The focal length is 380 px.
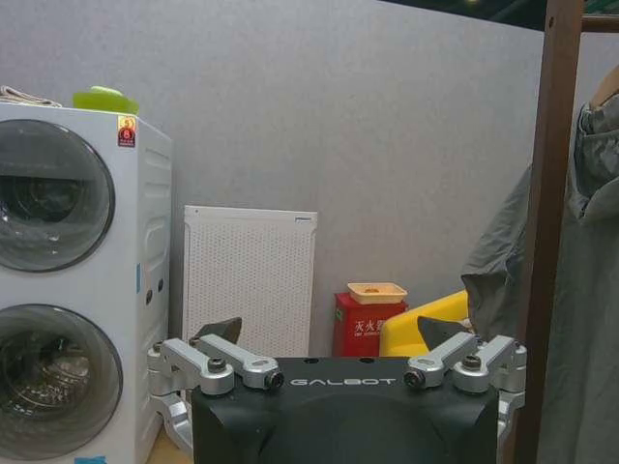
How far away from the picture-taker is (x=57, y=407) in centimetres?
116.6

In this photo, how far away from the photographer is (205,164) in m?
1.811

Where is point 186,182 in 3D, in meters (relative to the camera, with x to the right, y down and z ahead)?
(-0.591, -0.261, 1.800)

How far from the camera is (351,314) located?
1826 millimetres

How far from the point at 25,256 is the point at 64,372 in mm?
469

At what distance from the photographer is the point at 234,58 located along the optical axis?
1775 mm

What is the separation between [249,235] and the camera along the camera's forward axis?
4.876 feet

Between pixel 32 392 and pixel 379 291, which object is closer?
pixel 32 392

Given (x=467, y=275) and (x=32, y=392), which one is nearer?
(x=467, y=275)

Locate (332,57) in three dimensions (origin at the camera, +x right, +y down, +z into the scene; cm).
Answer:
(10.4, -88.4, 186.4)

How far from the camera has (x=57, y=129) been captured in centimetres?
104.8

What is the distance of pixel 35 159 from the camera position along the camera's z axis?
3.457 ft

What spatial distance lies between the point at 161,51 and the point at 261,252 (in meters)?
1.030

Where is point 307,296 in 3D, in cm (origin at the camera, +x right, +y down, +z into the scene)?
(-1.7, 24.3, 157.4)

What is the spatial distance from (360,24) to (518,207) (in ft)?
4.899

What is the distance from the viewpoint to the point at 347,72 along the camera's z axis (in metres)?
1.890

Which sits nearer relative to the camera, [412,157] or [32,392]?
[32,392]

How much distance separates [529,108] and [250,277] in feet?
5.946

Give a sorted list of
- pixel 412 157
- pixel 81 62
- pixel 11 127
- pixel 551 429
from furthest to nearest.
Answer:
pixel 412 157 → pixel 81 62 → pixel 11 127 → pixel 551 429

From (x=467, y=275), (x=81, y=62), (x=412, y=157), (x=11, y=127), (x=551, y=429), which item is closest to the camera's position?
(x=551, y=429)

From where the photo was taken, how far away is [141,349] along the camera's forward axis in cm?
120.4

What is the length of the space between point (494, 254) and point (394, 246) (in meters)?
1.298

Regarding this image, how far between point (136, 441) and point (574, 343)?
124.8 cm
